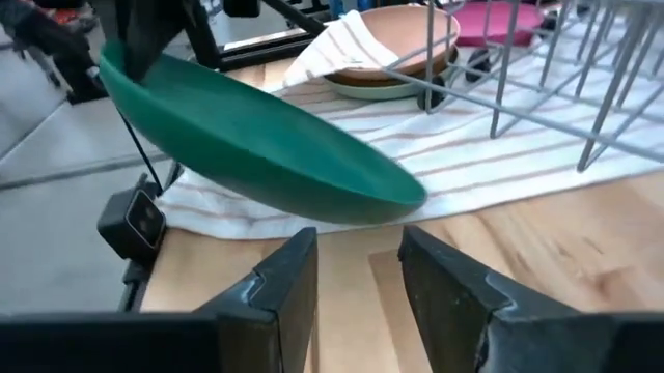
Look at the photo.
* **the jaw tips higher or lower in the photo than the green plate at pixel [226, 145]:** lower
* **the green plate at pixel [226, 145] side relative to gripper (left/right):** left
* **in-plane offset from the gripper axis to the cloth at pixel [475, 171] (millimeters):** 125 right, then 45 down
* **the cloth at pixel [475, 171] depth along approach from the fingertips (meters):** 0.206
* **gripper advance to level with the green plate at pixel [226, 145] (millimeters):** 60
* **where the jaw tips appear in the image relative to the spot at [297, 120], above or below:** below
